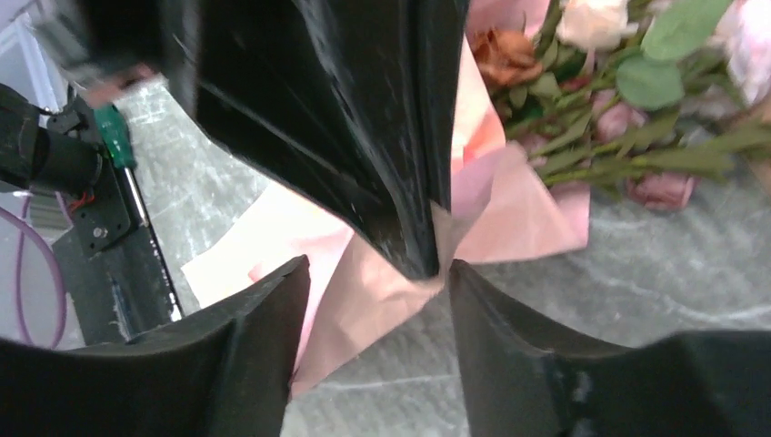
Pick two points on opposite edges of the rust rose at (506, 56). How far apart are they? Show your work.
Physical size ≈ 4.1 cm
Edges: (497, 29), (515, 84)
Size in the image = sqrt((515 - 497)^2 + (84 - 29)^2) = 58 px
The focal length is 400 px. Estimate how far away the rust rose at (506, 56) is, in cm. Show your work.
Distance = focal length * physical size / size in the image = 400 * 4.1 / 58 = 28.3 cm
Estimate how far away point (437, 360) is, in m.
0.325
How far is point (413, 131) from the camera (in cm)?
8.3
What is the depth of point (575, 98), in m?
0.288
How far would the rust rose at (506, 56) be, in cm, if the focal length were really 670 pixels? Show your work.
Distance = focal length * physical size / size in the image = 670 * 4.1 / 58 = 47.4 cm
